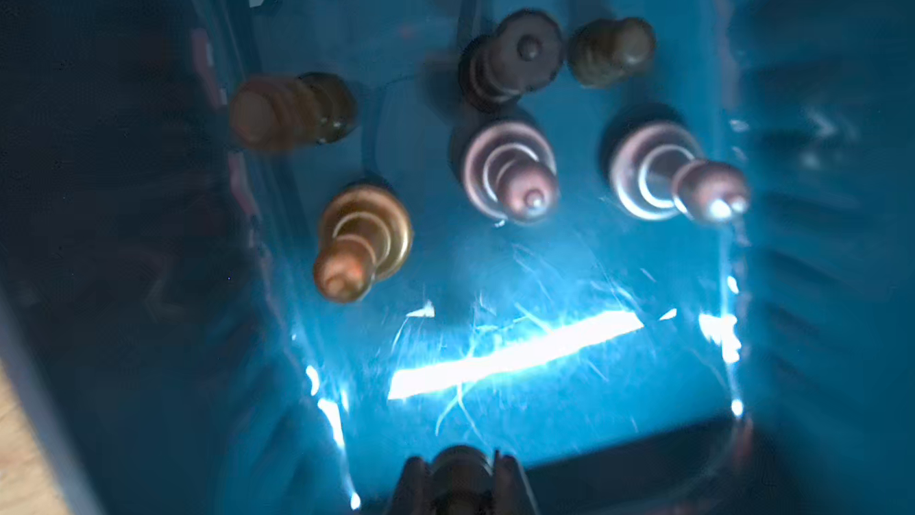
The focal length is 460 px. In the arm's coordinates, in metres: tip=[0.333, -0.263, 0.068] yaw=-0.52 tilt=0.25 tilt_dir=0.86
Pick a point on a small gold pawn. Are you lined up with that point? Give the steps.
Small gold pawn: pixel (367, 234)
Spot straight below the gripper: (453, 478)
Offset right in the picture ≈ -0.019 m
Offset up in the picture ≈ 0.042 m
Picture right, in the arm's axes = (cos(yaw), sin(yaw)) = (cos(-0.52), sin(-0.52)) = (0.868, -0.497)
Picture up, in the arm's axes = (-sin(yaw), cos(yaw)) = (0.497, 0.868)
Move = offset right × picture right + offset up × picture up = -0.019 × (0.868, -0.497) + 0.042 × (0.497, 0.868) = (0.004, 0.046) m
Goal = tip + move = (0.333, -0.263) + (0.004, 0.046) = (0.337, -0.217) m
Distance to move = √(0.004² + 0.046²) = 0.046 m
Lined up (within 0.02 m)? 0.046 ≥ 0.02, so no
